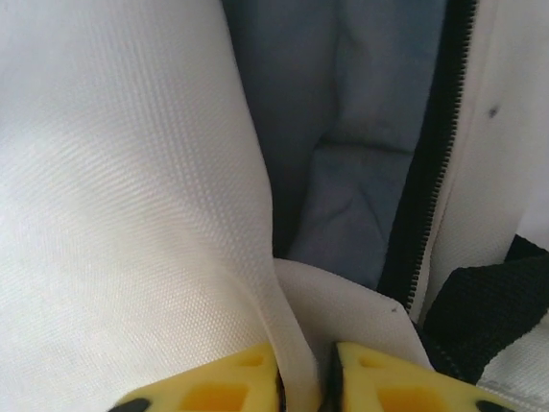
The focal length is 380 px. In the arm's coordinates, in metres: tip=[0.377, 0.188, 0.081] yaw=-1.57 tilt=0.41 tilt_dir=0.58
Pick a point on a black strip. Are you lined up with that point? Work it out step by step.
Black strip: pixel (413, 223)
Spot straight below the gripper: (310, 360)
Error right in the picture ≈ 0.025 m
Error up in the picture ≈ 0.032 m
Picture right, in the arm's axes = (cos(yaw), sin(yaw)) = (cos(-1.57), sin(-1.57)) = (0.001, -1.000)
Picture up, in the arm's axes = (-sin(yaw), cos(yaw)) = (1.000, 0.001)
Move = error right × picture right + error up × picture up = 0.025 × (0.001, -1.000) + 0.032 × (1.000, 0.001) = (0.032, -0.025) m
New position = tip + move = (0.377, 0.188) + (0.032, -0.025) = (0.409, 0.163) m
Distance to move = √(0.032² + (-0.025)²) = 0.041 m
Lined up (within 0.02 m)? 0.041 ≥ 0.02, so no
